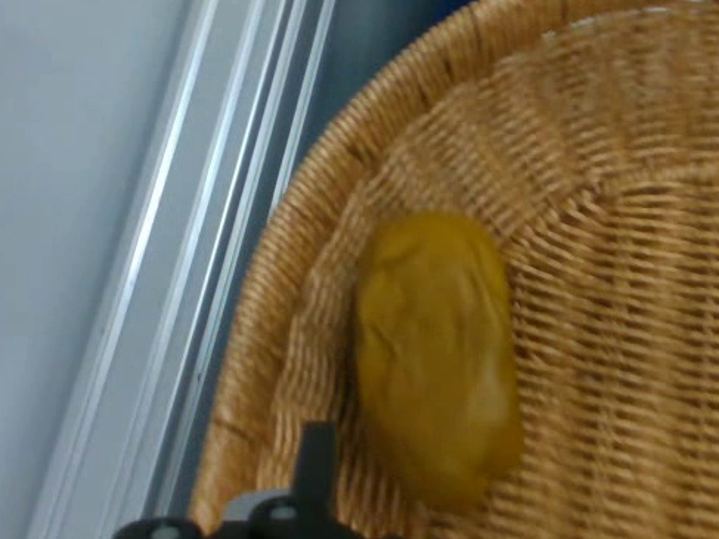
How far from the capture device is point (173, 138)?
1.274ft

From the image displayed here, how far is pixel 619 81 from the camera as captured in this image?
305 mm

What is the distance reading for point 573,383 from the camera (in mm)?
299

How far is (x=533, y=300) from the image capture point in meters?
0.312

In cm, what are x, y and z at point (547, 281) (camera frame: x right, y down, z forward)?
(6.6, 0.4, 31.3)

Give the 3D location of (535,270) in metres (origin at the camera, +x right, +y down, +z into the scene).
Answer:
(0.062, 0.001, 0.315)

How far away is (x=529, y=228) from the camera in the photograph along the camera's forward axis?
318 millimetres

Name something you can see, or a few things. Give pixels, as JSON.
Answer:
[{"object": "potato", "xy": [437, 355]}]

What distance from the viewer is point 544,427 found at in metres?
0.297

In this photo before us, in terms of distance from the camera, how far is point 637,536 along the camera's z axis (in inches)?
10.94

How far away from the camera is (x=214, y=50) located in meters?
0.401
